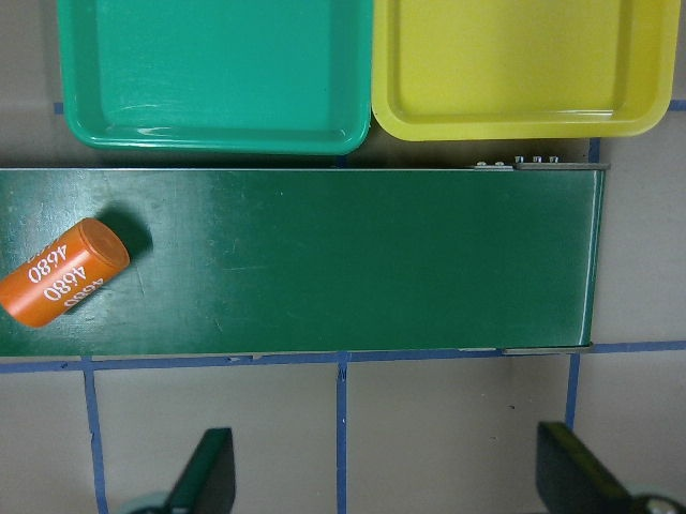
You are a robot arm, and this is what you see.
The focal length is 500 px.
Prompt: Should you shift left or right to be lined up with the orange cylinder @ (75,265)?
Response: left

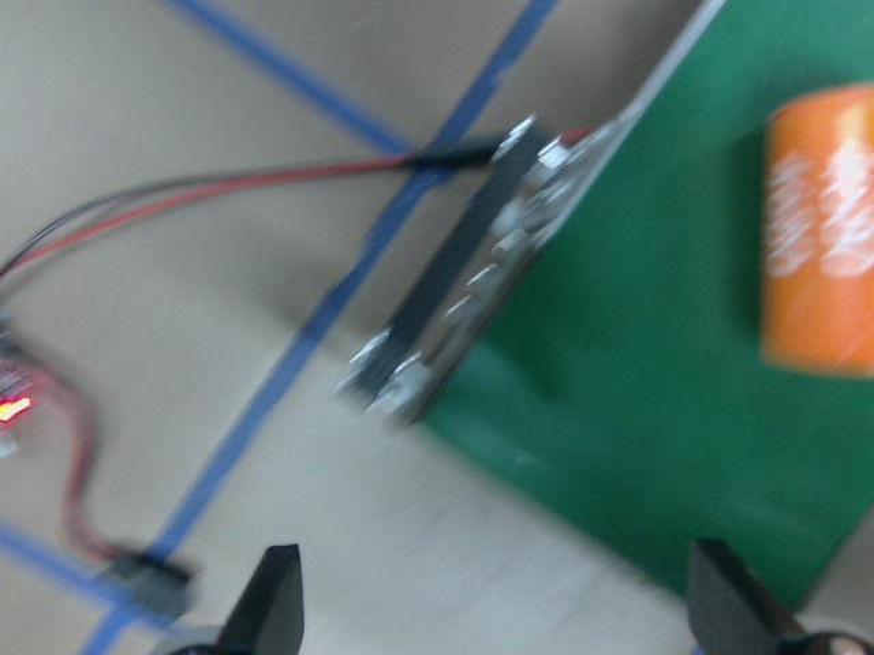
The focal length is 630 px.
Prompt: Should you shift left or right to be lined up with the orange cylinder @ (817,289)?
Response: right

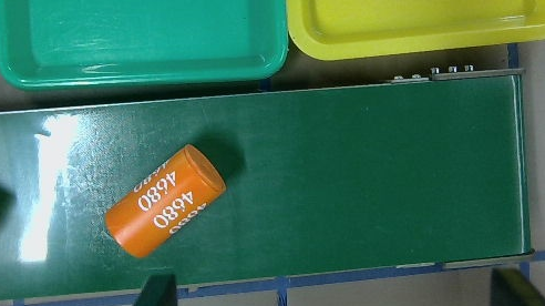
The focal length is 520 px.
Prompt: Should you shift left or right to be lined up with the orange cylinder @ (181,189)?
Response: left

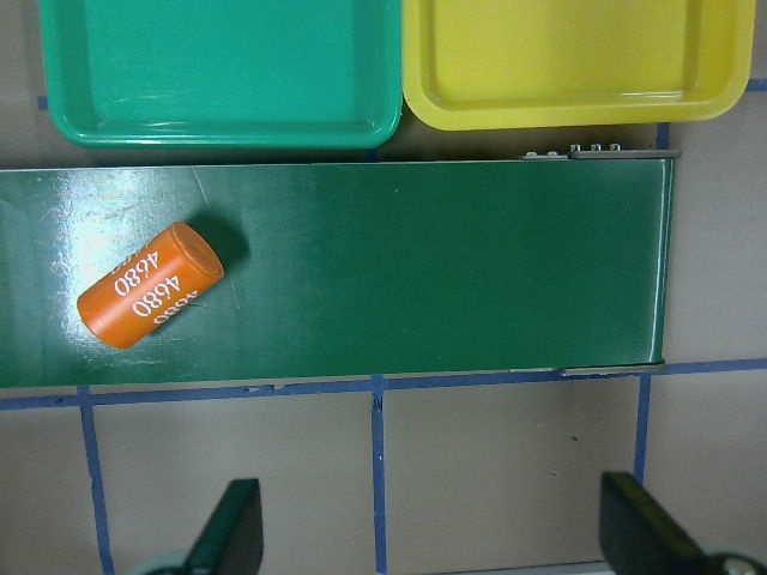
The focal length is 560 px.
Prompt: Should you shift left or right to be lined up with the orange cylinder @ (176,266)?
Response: left

